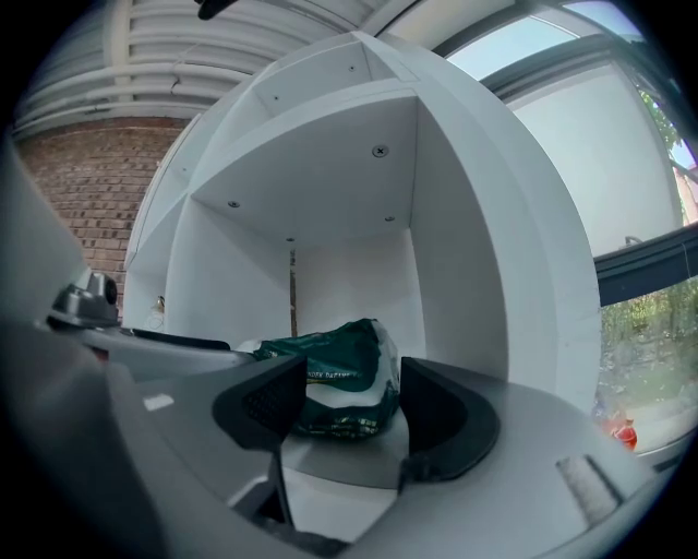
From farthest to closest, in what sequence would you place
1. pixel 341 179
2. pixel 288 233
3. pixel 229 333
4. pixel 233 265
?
pixel 288 233 > pixel 233 265 > pixel 229 333 > pixel 341 179

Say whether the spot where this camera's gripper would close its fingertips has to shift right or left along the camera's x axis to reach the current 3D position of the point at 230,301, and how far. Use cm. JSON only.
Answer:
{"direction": "left", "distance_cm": 15.4}

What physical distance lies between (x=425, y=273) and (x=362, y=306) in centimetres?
12.9

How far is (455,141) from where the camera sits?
62 millimetres

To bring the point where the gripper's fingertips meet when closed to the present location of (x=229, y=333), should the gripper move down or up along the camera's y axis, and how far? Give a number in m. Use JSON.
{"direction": "down", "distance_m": 0.022}

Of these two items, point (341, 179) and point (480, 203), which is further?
point (341, 179)

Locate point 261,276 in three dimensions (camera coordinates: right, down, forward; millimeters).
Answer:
(-149, 1, 253)

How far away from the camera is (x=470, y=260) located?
7.4 centimetres

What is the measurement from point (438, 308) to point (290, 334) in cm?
27.6

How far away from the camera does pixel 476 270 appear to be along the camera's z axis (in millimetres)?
70

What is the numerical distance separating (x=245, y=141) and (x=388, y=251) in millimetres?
258

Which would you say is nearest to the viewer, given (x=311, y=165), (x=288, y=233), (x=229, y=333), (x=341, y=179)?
(x=311, y=165)

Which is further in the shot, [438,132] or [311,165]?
[311,165]

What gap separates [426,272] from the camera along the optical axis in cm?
19.6

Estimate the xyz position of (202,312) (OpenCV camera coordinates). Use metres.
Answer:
(-0.170, 0.042, 0.148)

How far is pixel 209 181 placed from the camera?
0.128 meters

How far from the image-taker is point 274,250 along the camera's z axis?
11.49 inches

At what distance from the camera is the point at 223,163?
12.3cm

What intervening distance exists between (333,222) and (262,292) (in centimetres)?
16.2

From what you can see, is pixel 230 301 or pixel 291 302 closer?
pixel 230 301

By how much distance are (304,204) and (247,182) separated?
0.074m

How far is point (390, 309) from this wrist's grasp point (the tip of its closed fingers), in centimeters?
18.4

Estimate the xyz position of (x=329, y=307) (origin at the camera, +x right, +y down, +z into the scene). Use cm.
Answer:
(-4.0, 5.9, 30.8)

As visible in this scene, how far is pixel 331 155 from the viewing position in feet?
0.422

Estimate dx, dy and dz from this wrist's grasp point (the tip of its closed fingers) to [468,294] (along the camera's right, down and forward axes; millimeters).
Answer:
(74, -43, -25)

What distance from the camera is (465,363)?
87 mm

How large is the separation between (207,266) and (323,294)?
20.0cm
